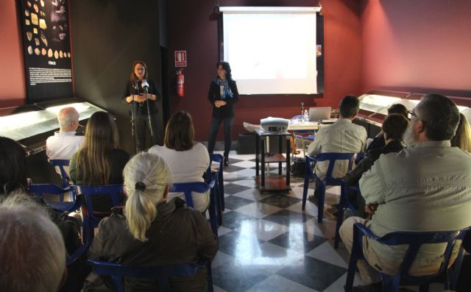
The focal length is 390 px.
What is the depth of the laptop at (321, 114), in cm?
551.6
